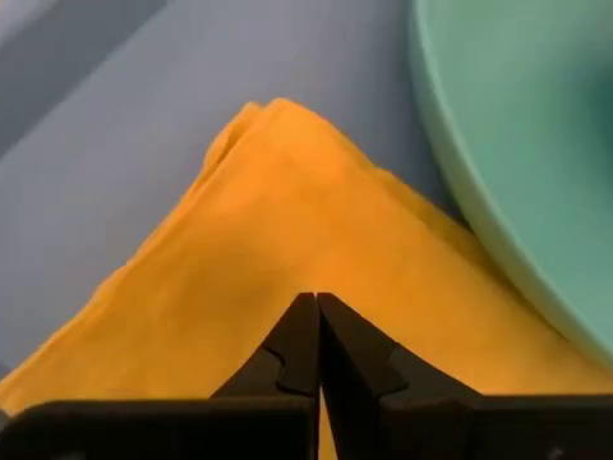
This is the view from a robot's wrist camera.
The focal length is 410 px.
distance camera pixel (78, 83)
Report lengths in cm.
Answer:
12.5cm.
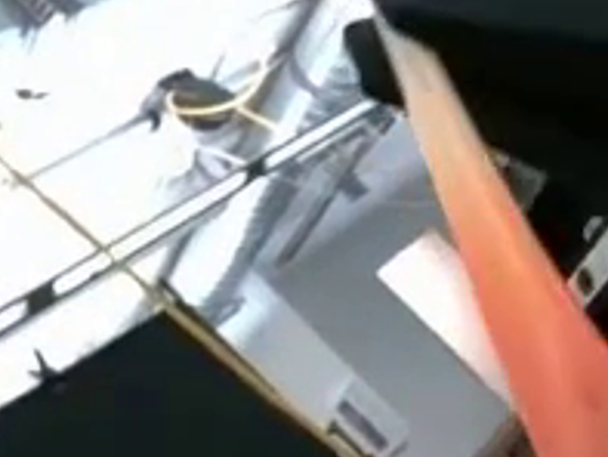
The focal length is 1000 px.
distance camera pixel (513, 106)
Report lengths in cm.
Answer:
14.8cm.
